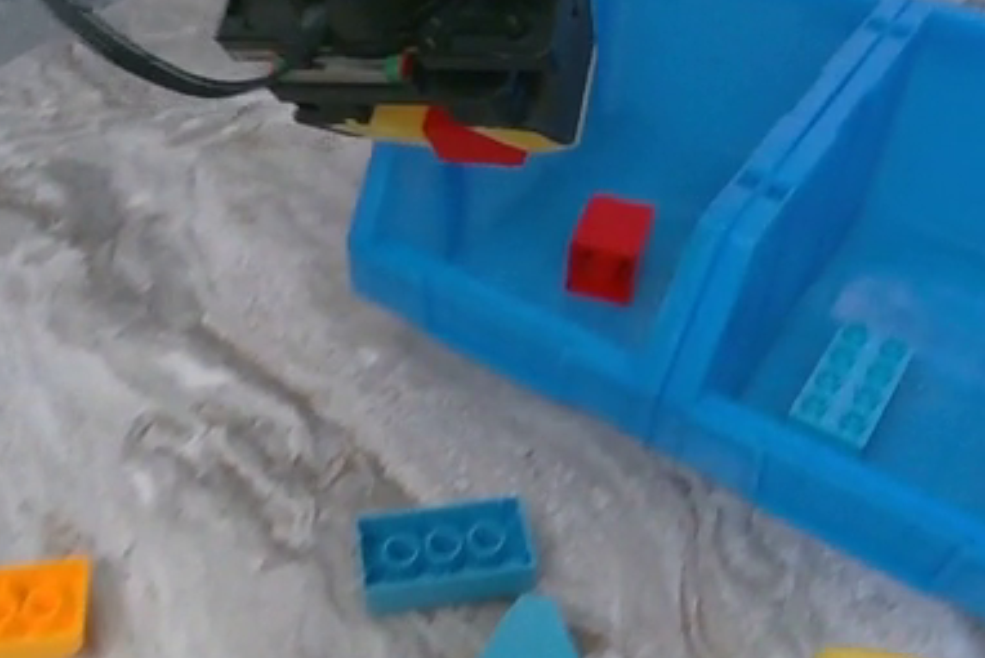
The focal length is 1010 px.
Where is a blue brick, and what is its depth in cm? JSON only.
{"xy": [468, 553], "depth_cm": 37.3}
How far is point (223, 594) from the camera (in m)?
0.385
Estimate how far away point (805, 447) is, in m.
0.356
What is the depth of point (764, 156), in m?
0.380
